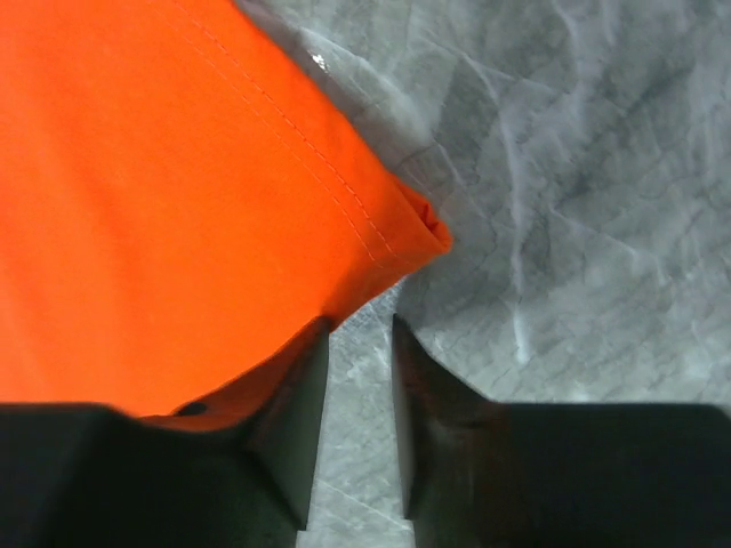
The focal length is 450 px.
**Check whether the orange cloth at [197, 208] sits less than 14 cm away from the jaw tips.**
yes

